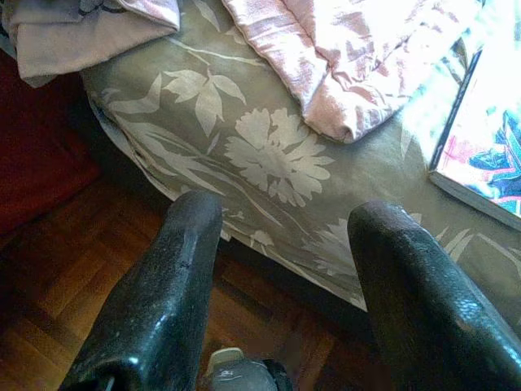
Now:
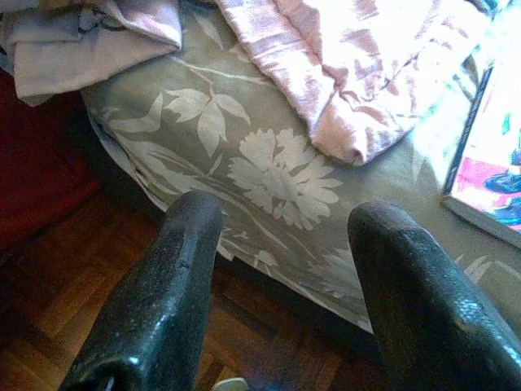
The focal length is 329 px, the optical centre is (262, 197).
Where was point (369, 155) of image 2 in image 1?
[359, 132]
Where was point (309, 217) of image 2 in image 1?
[303, 194]
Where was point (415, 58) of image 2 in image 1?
[405, 41]
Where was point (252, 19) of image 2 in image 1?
[248, 1]
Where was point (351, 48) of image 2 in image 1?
[343, 30]
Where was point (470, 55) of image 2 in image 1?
[460, 39]
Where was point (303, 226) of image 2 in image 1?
[296, 202]
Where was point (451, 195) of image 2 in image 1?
[437, 170]
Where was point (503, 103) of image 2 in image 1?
[490, 85]
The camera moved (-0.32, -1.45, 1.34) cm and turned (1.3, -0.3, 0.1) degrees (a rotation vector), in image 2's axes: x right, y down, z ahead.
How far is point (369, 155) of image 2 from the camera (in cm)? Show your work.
Same point in image 1: (359, 132)
Lens distortion: small
With the camera's turn undone = (359, 132) rotated by (-1.3, 0.3, -0.1) degrees = (360, 139)
Parallax in y = 139 - 155 = -16 px
Pixels from centre = 139 - 197 = -58 px
Depth = (focal length * move down - pixels from centre * move ahead) / parallax = (329 * (-1.45) - (-58) * 1.34) / (-16) = (-477.05 - (-77.72)) / (-16) = -399.33 / (-16) = 25.0 cm
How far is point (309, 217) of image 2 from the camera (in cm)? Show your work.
Same point in image 1: (303, 194)
Lens distortion: small
With the camera's turn undone = (303, 194) rotated by (-1.3, 0.3, -0.1) degrees = (305, 201)
Parallax in y = 201 - 217 = -16 px
Pixels from centre = 201 - 197 = 4 px
Depth = (focal length * move down - pixels from centre * move ahead) / parallax = (329 * (-1.45) - 4 * 1.34) / (-16) = (-477.05 - 5.36) / (-16) = -482.41 / (-16) = 30.2 cm
